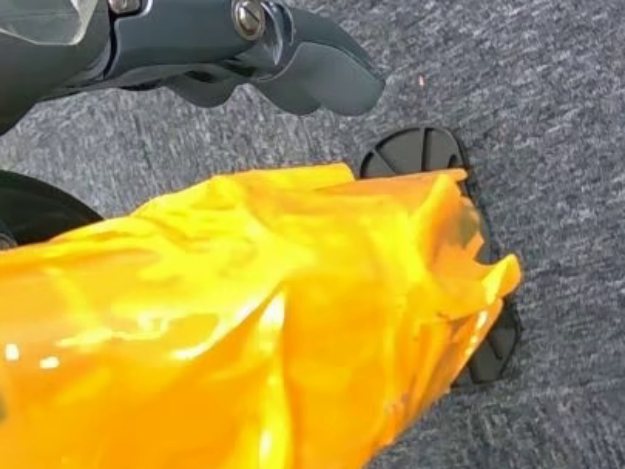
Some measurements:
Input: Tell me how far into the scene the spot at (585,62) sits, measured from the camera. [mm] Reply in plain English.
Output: From the viewpoint of this photo, the spot at (585,62) is 510 mm away.
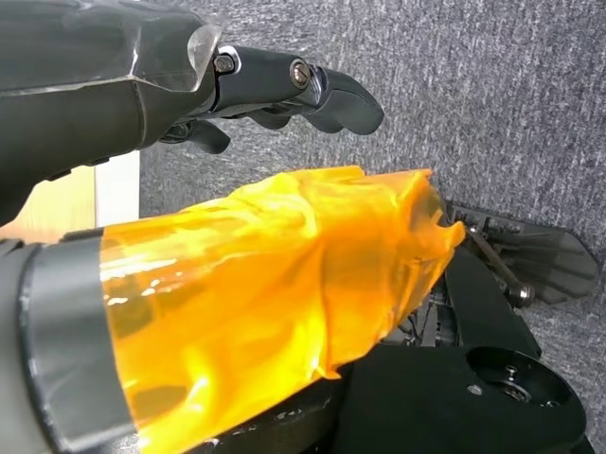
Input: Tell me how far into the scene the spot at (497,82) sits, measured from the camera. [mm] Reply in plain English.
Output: From the viewpoint of this photo, the spot at (497,82) is 488 mm away.
